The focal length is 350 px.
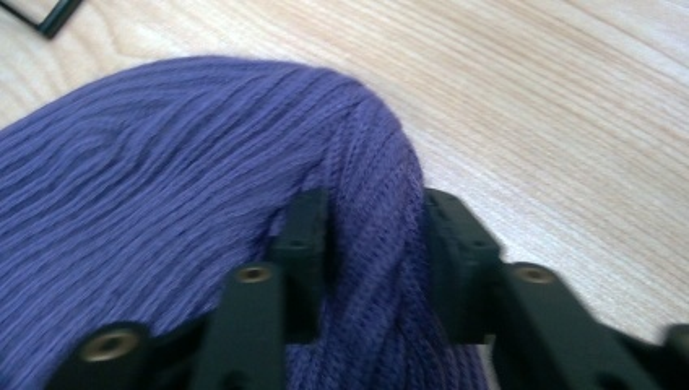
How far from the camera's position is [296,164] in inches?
3.92

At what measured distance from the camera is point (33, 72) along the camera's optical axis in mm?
145

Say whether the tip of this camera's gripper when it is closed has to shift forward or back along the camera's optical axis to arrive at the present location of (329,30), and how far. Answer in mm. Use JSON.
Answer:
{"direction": "forward", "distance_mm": 19}

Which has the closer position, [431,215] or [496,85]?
[431,215]

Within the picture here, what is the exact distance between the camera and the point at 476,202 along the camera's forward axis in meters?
0.114

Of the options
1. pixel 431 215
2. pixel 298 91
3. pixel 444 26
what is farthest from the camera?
pixel 444 26

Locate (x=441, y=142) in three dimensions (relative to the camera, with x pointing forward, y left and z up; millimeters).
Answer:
(119, -33, 18)

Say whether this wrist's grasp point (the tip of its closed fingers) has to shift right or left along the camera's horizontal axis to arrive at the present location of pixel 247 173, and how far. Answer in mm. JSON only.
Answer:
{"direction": "left", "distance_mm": 36}

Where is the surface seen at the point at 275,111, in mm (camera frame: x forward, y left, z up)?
(104, 20, 25)

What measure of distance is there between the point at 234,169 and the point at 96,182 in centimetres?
4.6

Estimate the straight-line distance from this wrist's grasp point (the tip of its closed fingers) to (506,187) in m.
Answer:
0.044

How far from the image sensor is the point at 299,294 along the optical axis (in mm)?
72

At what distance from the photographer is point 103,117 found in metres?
0.116

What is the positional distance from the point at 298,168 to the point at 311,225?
25 millimetres

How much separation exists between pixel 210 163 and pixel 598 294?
0.122m

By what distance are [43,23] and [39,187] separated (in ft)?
0.275

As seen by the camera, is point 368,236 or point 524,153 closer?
point 368,236

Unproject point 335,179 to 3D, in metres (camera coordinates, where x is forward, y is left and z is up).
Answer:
(0.096, 0.002, 0.004)

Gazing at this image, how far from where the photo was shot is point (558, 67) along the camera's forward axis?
0.388 ft

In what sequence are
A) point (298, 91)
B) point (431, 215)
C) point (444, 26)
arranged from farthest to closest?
1. point (444, 26)
2. point (298, 91)
3. point (431, 215)

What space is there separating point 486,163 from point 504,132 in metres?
0.012

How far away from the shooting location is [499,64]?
4.77 inches

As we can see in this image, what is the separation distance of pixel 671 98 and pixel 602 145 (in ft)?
0.087

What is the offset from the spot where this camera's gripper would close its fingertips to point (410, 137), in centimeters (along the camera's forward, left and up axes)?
(0.9, -1.4, 2.6)

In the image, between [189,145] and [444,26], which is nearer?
[189,145]

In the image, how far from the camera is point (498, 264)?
68 millimetres

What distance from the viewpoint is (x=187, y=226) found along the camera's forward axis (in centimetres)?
9.9
